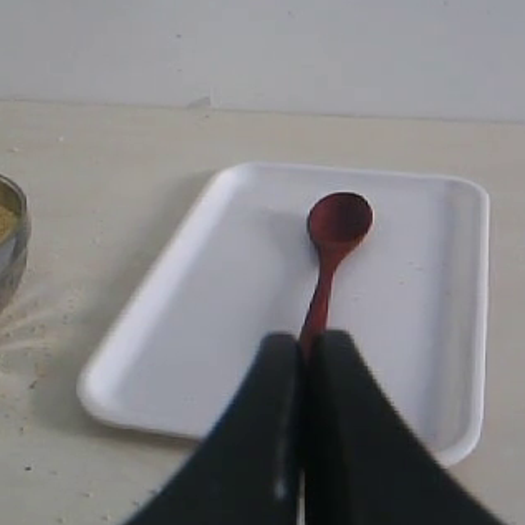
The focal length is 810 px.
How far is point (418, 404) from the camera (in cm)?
40.1
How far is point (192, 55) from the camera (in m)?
0.701
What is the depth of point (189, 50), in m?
0.699
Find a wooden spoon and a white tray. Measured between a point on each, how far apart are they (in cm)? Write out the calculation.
Wooden spoon: at (341, 216), depth ~ 52.8 cm
White tray: at (232, 282), depth ~ 49.3 cm
Offset across the image ~ 7.7 cm
Depth offset = 52.8 - 49.3 = 3.5 cm
Total distance = sqrt(offset across the image**2 + depth offset**2) = sqrt(7.7**2 + 3.5**2) = 8.5 cm
